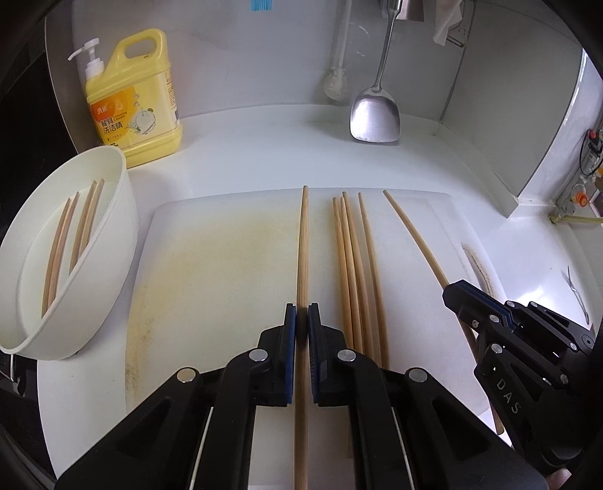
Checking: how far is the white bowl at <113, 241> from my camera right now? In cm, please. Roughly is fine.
About 15 cm.
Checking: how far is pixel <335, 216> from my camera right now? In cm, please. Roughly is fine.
About 23 cm.
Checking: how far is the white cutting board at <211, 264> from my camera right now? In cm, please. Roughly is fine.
About 19 cm.
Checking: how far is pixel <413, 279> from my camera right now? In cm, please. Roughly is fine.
About 20 cm.
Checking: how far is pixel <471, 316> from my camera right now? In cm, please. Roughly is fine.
About 11 cm.
